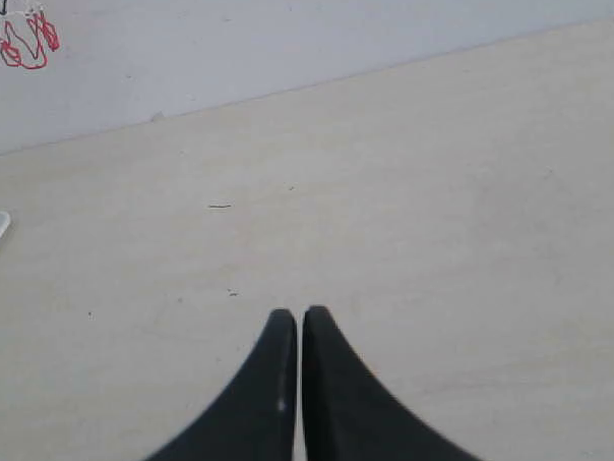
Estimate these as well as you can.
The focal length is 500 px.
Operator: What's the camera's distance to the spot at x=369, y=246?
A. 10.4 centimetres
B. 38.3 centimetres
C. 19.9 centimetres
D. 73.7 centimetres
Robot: B.
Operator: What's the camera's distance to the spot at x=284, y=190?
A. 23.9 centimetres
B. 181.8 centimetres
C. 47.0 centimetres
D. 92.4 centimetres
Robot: C.
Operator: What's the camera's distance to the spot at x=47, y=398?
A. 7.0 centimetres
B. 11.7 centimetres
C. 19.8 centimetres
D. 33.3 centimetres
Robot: D.
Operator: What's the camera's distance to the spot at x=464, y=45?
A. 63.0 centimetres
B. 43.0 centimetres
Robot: A.
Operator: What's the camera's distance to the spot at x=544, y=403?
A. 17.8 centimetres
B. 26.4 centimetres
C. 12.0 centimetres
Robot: B.
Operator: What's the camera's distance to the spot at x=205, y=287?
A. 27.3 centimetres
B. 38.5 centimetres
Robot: B.
